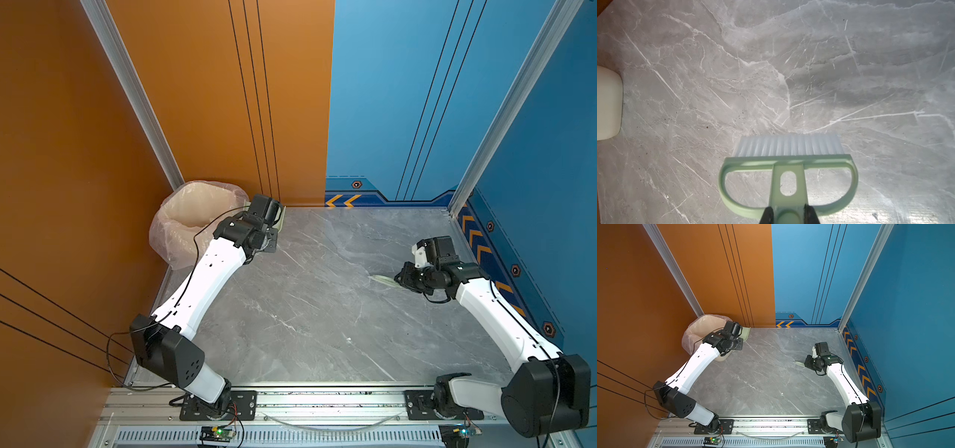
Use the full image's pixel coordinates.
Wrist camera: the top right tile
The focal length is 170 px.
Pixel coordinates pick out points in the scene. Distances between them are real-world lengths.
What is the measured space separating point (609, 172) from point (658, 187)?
26.0cm

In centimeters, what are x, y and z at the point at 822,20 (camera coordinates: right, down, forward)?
(6.2, -11.2, 22.1)

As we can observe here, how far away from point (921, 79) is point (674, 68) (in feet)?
1.400

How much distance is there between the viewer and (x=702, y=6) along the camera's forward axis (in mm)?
336

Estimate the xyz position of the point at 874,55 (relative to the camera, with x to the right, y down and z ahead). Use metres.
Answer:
(0.115, -0.061, 0.190)

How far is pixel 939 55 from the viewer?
0.525 feet

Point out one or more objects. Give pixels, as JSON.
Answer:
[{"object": "white bristles", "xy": [789, 144]}, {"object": "pale green brush", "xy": [789, 171]}]

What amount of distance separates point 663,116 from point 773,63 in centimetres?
29.6

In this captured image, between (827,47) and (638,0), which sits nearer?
(827,47)

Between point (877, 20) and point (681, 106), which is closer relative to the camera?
point (877, 20)

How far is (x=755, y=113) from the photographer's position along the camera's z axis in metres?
0.273

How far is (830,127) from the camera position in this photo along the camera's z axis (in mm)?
214

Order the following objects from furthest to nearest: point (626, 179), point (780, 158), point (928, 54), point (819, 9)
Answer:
point (626, 179), point (819, 9), point (928, 54), point (780, 158)

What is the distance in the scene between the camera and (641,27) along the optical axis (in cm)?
44.7

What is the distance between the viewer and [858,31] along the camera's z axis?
0.654 feet

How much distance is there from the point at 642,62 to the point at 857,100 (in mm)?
498

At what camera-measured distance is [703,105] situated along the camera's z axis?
33.5cm

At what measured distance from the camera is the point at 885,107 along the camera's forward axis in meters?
0.183
